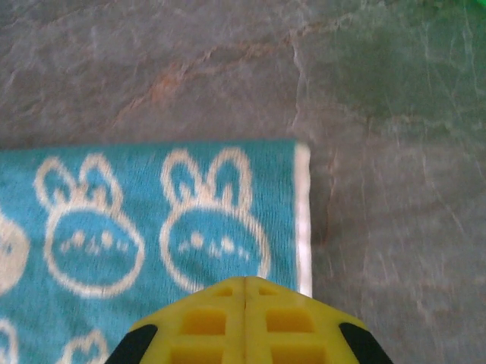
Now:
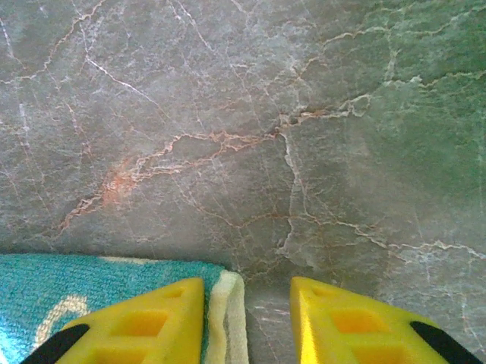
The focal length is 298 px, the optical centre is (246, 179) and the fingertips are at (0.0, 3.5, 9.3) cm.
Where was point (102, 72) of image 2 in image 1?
[161, 2]
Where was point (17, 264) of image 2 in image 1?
[79, 155]
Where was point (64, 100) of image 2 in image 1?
[128, 23]
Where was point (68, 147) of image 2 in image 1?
[127, 58]
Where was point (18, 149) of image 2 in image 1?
[86, 61]
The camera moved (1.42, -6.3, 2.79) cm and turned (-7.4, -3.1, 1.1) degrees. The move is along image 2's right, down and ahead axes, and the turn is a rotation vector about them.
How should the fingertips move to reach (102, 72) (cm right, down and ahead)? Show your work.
Same point in image 1: (161, 2)
Lens distortion: small
With the camera's turn undone = (161, 2) rotated by (7.4, 3.1, -1.1) degrees = (167, -50)
Parallax in y = -50 - 72 = -122 px
Pixels from centre = -50 - 179 = -229 px
Depth = (focal length × move down - pixels from centre × move ahead) / parallax = (298 × (-6.3) - (-229) × 2.79) / (-122) = (-1877.4 - (-638.91)) / (-122) = -1238.49 / (-122) = 10.2 cm
Right of the camera = (x - centre x) × depth / focal length = (102 - 246) × 10.2 / 298 = -4.9 cm
Down from the camera = (y - centre y) × depth / focal length = (72 - 179) × 10.2 / 298 = -3.7 cm
Offset = (right, down, depth) - fingertips = (-4.9, -3.7, 10.2) - (0.0, 3.5, 9.3) = (-4.9, -7.2, 0.9) cm
Would the fingertips close on that exact spot? no
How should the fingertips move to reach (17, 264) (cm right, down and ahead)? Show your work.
Same point in image 1: (79, 155)
Lens distortion: small
With the camera's turn undone = (79, 155) rotated by (7.4, 3.1, -1.1) degrees = (96, 120)
Parallax in y = 120 - 264 = -144 px
Pixels from centre = 120 - 179 = -59 px
Depth = (focal length × move down - pixels from centre × move ahead) / parallax = (298 × (-6.3) - (-59) × 2.79) / (-144) = (-1877.4 - (-164.61)) / (-144) = -1712.79 / (-144) = 11.9 cm
Right of the camera = (x - centre x) × depth / focal length = (17 - 246) × 11.9 / 298 = -9.1 cm
Down from the camera = (y - centre y) × depth / focal length = (264 - 179) × 11.9 / 298 = 3.4 cm
Offset = (right, down, depth) - fingertips = (-9.1, 3.4, 11.9) - (0.0, 3.5, 9.3) = (-9.1, -0.1, 2.6) cm
Would the fingertips close on that exact spot? no
